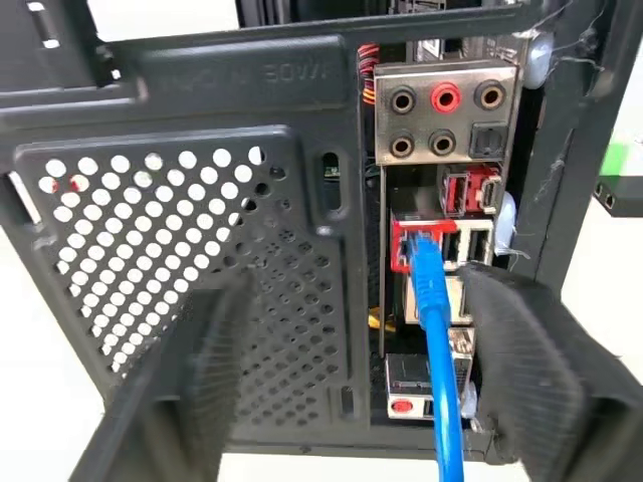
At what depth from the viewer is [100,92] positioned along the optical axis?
11.2cm

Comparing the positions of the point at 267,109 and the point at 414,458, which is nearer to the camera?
the point at 267,109

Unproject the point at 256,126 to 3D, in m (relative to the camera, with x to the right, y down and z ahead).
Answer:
(-0.017, -0.033, 0.115)

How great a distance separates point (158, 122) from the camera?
11.6 cm

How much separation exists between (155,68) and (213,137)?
23 millimetres

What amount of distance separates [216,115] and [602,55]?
100 millimetres

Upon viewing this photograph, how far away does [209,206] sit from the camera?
0.13 m

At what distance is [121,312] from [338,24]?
0.427 feet

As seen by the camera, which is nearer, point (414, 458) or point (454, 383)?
point (454, 383)

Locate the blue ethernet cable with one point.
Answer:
(433, 332)

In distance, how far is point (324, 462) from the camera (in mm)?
189

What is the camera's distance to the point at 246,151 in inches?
4.63

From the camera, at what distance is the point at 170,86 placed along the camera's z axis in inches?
4.32

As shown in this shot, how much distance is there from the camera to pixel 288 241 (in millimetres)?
134

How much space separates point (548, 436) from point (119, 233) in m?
0.13

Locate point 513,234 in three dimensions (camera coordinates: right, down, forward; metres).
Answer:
(0.063, -0.002, 0.127)

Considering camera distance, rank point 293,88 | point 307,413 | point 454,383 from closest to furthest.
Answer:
1. point 454,383
2. point 293,88
3. point 307,413

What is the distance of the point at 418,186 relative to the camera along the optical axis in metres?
0.14
